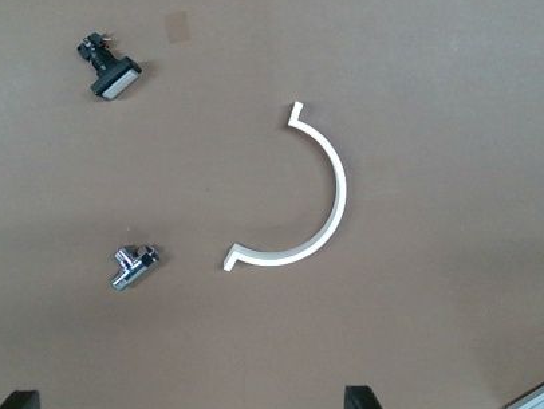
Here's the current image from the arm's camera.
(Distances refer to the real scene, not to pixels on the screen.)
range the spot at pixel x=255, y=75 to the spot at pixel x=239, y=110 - 4.0 cm
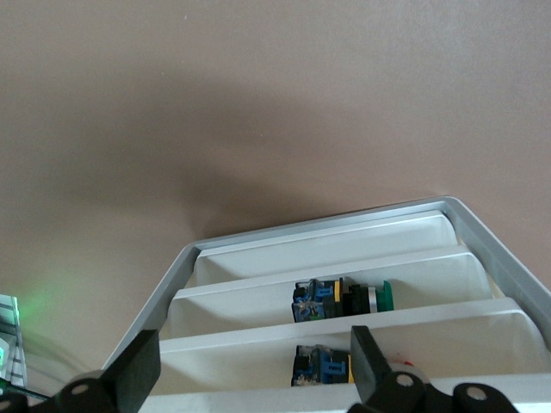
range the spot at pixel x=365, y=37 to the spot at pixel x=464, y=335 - 22.9 cm
